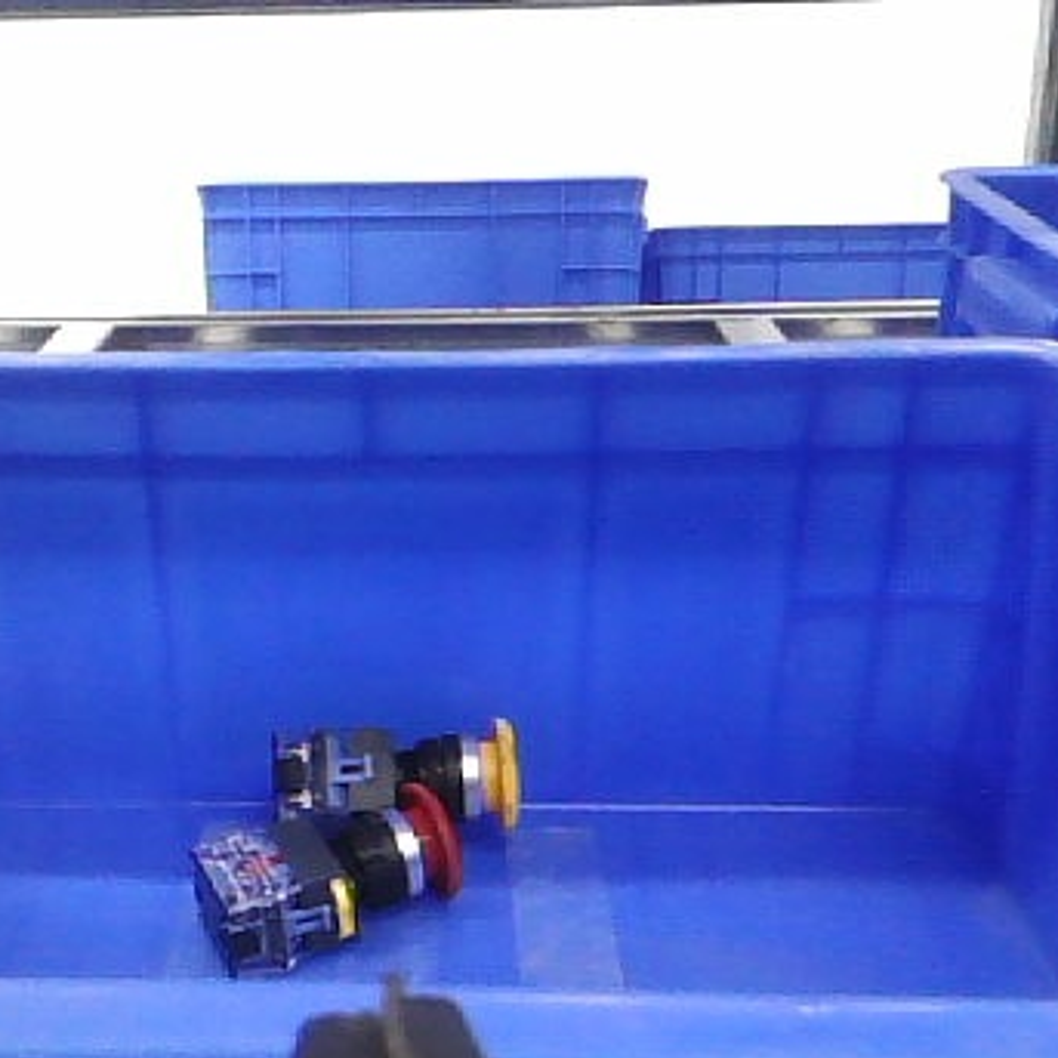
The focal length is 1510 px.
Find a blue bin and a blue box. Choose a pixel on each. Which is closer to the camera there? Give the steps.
Blue bin: pixel (902, 954), depth ≈ 43.1 cm
Blue box: pixel (476, 245), depth ≈ 128.7 cm
Comparison: 43.1 < 128.7
Closer: blue bin
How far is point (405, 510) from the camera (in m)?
0.462
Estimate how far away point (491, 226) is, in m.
1.283
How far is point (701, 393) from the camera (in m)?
0.439
